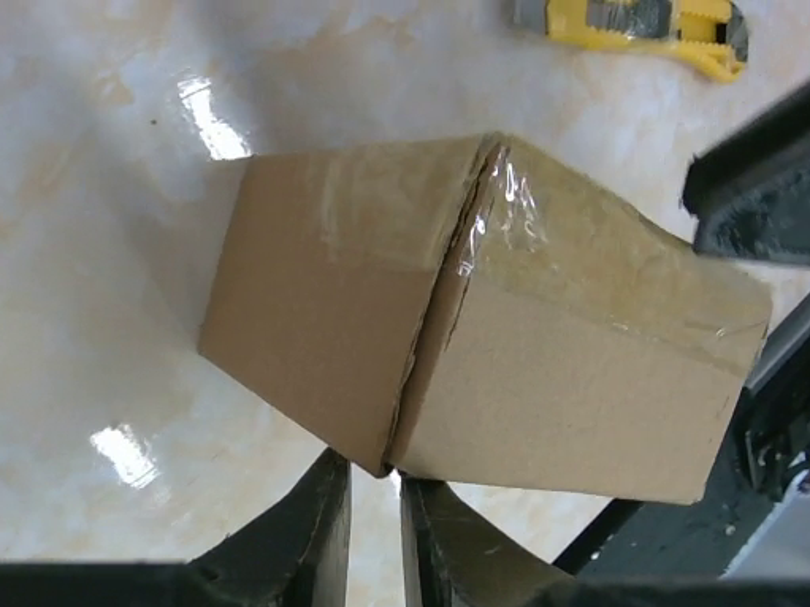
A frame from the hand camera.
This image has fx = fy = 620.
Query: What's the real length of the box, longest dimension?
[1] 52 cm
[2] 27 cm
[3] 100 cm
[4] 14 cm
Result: 4
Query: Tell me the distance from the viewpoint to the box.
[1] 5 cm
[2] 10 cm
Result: 2
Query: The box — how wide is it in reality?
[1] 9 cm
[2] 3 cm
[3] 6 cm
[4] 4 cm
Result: 3
